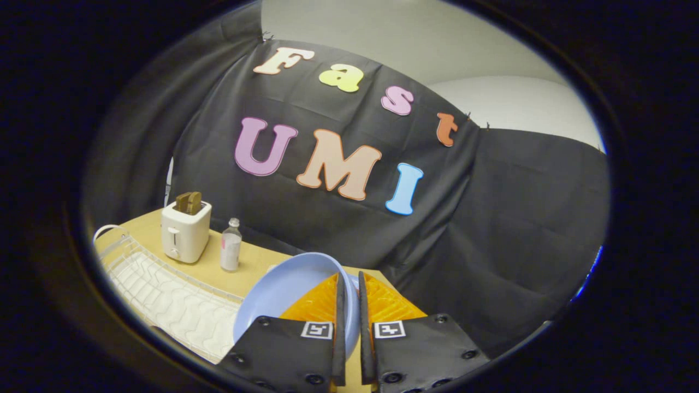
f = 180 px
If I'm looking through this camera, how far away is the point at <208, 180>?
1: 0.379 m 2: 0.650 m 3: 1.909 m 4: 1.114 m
2
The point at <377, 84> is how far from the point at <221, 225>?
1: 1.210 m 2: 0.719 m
1
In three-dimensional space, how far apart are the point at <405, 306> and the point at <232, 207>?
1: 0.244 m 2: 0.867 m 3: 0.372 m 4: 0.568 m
2
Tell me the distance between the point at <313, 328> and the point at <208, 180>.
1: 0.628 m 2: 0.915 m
2
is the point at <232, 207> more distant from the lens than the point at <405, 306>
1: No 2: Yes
2
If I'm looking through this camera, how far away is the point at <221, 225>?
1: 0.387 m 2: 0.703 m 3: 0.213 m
2
